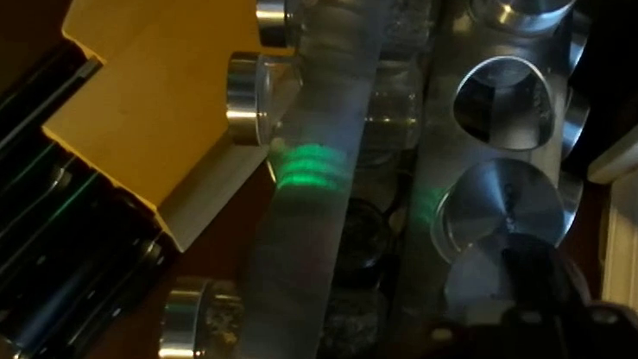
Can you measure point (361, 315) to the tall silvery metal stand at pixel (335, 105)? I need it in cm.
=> ~9.4cm
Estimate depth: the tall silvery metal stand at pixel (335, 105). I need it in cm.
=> ~28.7cm
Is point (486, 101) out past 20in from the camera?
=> no
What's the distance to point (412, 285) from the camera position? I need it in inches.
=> ~9.7in
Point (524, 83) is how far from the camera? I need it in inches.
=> ~11.4in
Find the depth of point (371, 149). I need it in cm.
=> ~32.6cm
